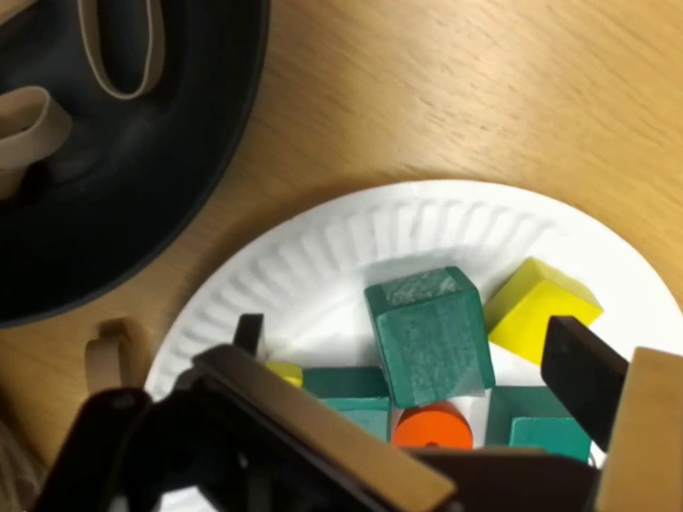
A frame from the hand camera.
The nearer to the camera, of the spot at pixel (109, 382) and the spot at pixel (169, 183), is the spot at pixel (169, 183).
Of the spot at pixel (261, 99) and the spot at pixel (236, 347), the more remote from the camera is the spot at pixel (261, 99).
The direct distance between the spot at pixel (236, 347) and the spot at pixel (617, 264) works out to 15.0 cm.
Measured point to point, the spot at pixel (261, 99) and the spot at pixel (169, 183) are 4.7 cm apart.
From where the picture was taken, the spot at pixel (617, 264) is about 19.9 cm away.
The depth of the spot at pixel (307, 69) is 18.5 cm.
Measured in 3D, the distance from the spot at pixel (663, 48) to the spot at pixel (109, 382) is 23.6 cm.
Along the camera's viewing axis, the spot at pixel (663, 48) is 19.4 cm out.
